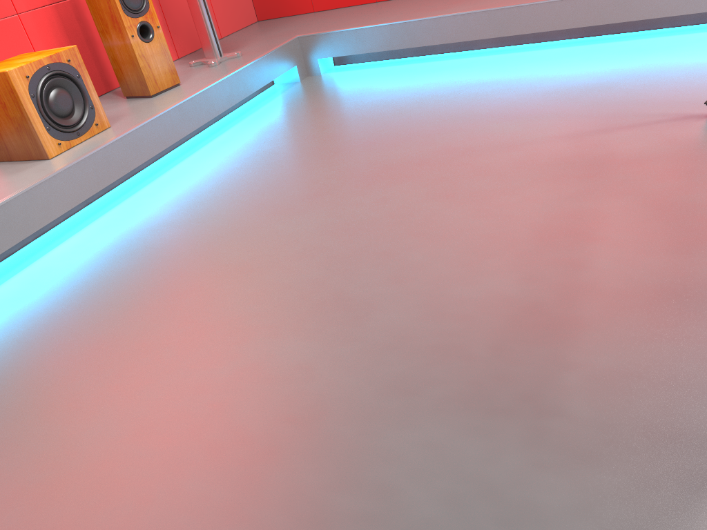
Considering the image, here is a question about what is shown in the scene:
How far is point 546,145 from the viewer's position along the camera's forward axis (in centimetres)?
218

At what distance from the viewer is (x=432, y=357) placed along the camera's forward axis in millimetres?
1341

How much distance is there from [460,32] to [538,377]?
2.62 m

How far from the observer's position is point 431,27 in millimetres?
3407

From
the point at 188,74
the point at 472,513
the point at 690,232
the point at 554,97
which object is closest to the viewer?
the point at 472,513

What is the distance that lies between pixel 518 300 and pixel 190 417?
80 centimetres

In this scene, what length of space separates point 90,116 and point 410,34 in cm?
181

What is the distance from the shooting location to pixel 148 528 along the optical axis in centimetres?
110

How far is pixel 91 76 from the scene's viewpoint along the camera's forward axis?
336 cm

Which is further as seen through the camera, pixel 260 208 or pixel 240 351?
pixel 260 208

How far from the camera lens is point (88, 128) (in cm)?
263

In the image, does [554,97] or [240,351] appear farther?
[554,97]

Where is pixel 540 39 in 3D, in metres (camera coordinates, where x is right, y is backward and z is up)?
(1.04, -3.40, 1.25)

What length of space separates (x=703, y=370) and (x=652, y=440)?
0.21 meters

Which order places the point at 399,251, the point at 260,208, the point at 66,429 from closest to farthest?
the point at 66,429
the point at 399,251
the point at 260,208

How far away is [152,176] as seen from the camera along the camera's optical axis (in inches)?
111

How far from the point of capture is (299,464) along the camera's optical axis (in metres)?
1.16

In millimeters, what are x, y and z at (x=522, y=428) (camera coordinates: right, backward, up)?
(309, -1121, -299)

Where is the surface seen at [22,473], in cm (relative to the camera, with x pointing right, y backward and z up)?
(-70, -130, -44)

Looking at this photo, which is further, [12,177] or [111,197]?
[111,197]

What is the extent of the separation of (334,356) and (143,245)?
1.08m

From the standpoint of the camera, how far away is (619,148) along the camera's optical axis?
2043mm

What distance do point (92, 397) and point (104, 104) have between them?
86.1 inches
